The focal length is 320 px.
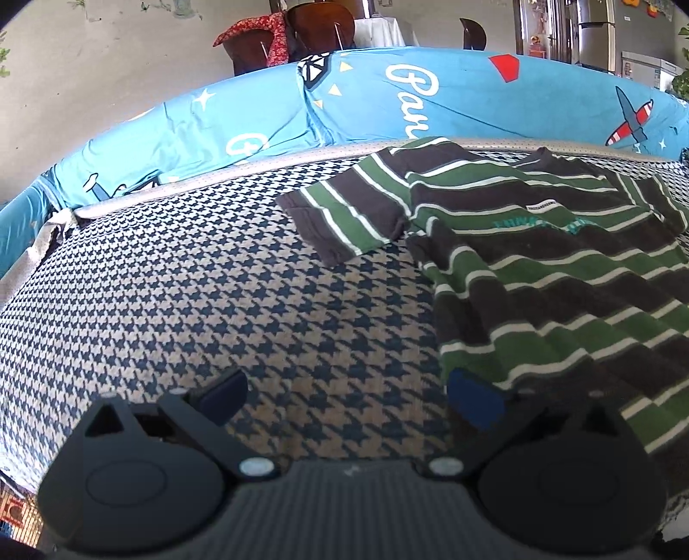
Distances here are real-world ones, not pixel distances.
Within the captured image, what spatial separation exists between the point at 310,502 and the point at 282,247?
1.004 feet

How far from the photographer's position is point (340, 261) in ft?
0.98

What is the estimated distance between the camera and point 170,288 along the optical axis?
32.0cm

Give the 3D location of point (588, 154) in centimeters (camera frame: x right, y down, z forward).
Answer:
(43.1, -25.9, 42.1)

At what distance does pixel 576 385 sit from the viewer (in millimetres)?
166

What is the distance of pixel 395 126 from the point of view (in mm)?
473

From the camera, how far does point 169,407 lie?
0.08 metres

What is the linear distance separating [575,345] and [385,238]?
7.86 inches

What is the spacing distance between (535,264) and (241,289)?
279 millimetres

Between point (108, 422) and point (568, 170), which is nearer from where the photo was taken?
point (108, 422)

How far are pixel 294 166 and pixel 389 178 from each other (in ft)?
0.58

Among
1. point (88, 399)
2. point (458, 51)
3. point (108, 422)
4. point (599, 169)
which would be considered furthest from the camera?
point (458, 51)

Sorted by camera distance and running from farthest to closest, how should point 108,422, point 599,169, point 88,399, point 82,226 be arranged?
point 82,226 → point 599,169 → point 88,399 → point 108,422

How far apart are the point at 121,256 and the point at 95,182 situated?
1.107 ft

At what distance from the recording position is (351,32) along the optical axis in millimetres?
1146

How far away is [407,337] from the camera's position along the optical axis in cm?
23.1

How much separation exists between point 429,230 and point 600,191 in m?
0.28

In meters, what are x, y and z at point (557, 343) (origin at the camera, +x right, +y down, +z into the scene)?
(0.148, 0.033, 0.194)

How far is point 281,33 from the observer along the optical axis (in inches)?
45.13

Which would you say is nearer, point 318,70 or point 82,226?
point 318,70

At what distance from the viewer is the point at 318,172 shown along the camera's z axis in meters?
0.45

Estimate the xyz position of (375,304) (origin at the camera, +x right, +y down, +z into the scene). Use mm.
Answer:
(20, 6, 260)
